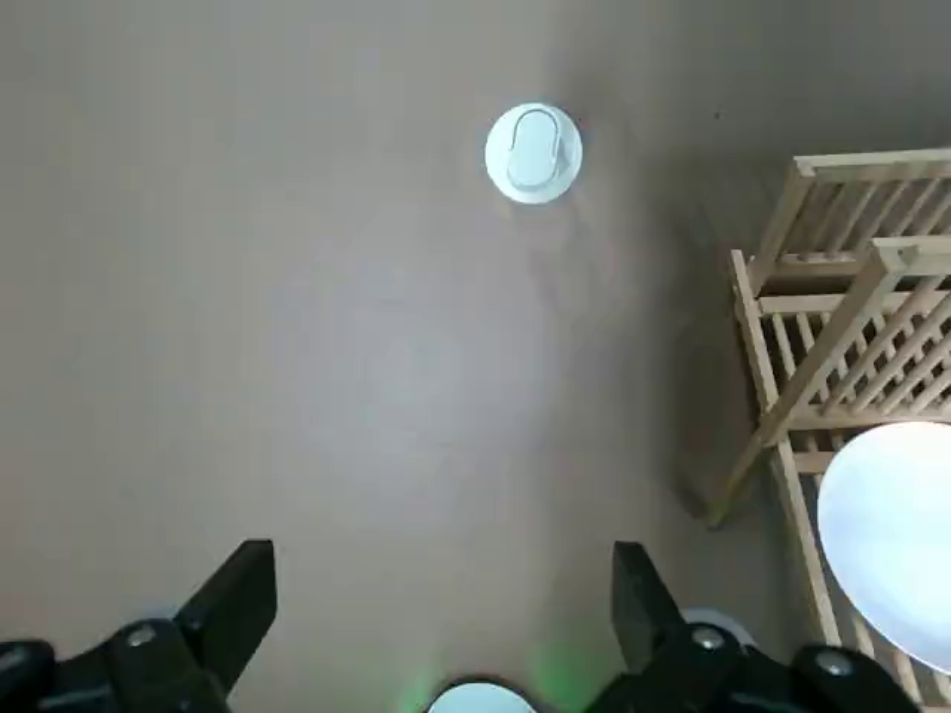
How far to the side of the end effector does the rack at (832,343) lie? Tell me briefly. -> 23.1 centimetres right.
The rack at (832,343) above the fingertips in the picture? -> Yes.
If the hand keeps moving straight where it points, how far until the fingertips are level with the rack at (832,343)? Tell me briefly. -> The rack at (832,343) is 21.9 centimetres ahead.
